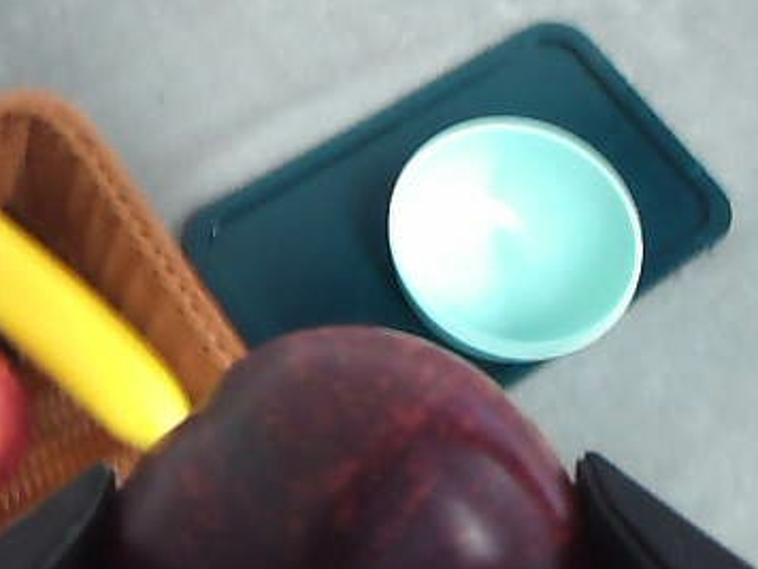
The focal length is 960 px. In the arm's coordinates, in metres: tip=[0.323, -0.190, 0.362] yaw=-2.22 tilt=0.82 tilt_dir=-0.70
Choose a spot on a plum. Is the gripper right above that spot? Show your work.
Plum: pixel (350, 548)
Where the gripper would land: (358, 487)
Offset right in the image ≈ -0.003 m
Offset up in the image ≈ -0.012 m
Image right, in the arm's axes = (cos(yaw), sin(yaw)) = (cos(-2.22), sin(-2.22)) = (-0.605, -0.797)
Image up, in the arm's axes = (-sin(yaw), cos(yaw)) = (0.797, -0.605)
Move = offset right · image right + offset up · image up = -0.003 · (-0.605, -0.797) + (-0.012) · (0.797, -0.605) = (-0.008, 0.010) m
New position = tip + move = (0.323, -0.190) + (-0.008, 0.010) = (0.315, -0.180) m
Length of the move = √((-0.008)² + 0.010²) = 0.013 m
Lined up (within 0.02 m)? 0.013 < 0.02, so yes
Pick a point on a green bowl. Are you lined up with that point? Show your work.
Green bowl: pixel (516, 239)
Where the gripper would land: (358, 487)
Offset right in the image ≈ 0.104 m
Offset up in the image ≈ 0.206 m
Image right, in the arm's axes = (cos(yaw), sin(yaw)) = (cos(-2.22), sin(-2.22)) = (-0.605, -0.797)
Image up, in the arm's axes = (-sin(yaw), cos(yaw)) = (0.797, -0.605)
Move = offset right · image right + offset up · image up = 0.104 · (-0.605, -0.797) + 0.206 · (0.797, -0.605) = (0.101, -0.208) m
New position = tip + move = (0.323, -0.190) + (0.101, -0.208) = (0.424, -0.398) m
Length of the move = √(0.101² + (-0.208)²) = 0.231 m
Lined up (within 0.02 m)? 0.231 ≥ 0.02, so no
